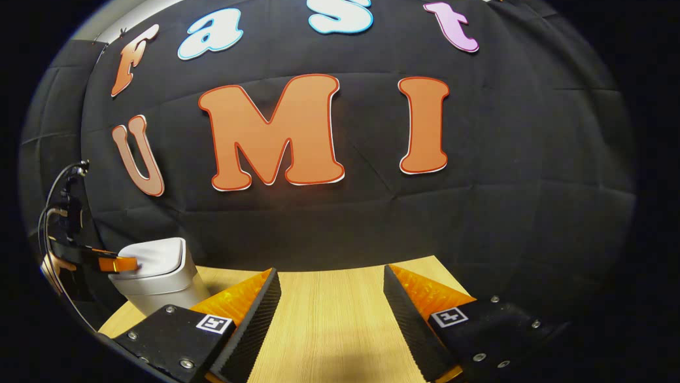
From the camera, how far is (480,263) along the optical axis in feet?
2.382

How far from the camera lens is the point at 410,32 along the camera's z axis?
16.52 inches

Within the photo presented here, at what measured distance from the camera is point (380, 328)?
41.9 centimetres

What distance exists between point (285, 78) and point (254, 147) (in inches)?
8.60

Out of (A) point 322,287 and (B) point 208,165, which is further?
(A) point 322,287

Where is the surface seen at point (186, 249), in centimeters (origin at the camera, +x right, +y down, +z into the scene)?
(-34.3, 15.8, 36.0)

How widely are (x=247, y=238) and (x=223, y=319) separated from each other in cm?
58.6

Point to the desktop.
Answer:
(328, 332)

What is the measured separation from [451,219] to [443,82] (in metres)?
0.508

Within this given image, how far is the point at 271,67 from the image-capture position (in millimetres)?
424

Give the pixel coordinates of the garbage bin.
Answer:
(155,275)

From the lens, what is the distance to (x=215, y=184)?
51.4cm

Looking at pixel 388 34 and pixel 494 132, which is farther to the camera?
pixel 494 132

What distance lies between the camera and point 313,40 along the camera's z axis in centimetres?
41.0

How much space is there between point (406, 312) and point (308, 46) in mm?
609

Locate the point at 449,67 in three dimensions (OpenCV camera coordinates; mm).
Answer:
(352, -424, 468)

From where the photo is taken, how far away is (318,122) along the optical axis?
1.609ft

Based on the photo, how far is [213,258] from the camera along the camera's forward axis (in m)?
0.611

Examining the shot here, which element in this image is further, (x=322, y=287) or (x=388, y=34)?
(x=322, y=287)
